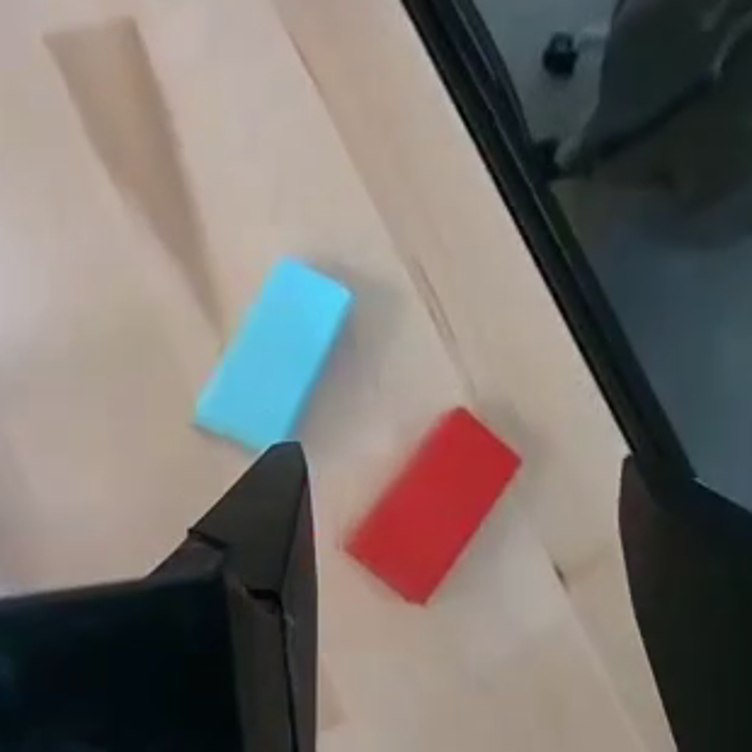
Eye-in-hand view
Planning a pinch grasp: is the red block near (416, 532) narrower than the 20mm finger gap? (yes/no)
No.
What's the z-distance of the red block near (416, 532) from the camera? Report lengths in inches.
Roughly 10.2in.
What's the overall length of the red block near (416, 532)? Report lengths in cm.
Roughly 6.1cm.
